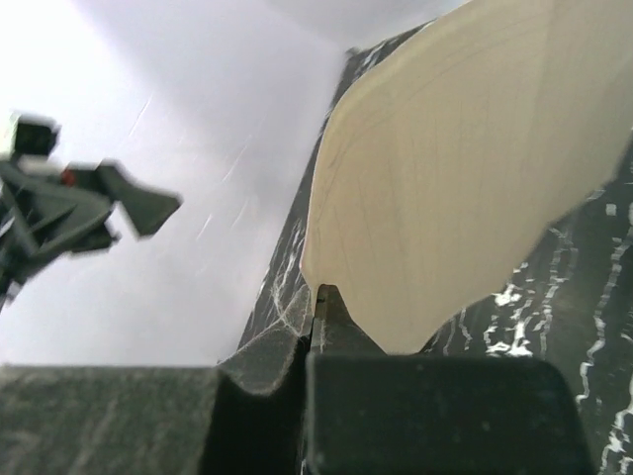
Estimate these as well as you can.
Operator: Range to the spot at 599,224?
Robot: 33.8 centimeters.
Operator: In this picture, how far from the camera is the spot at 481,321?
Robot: 40.6 centimeters.
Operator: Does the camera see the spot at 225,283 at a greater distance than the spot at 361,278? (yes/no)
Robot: Yes.
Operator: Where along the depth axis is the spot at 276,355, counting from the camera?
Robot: 8.2 centimeters.
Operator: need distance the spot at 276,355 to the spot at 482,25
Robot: 12.3 centimeters.
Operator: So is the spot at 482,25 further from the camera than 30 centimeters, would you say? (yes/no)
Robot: No.
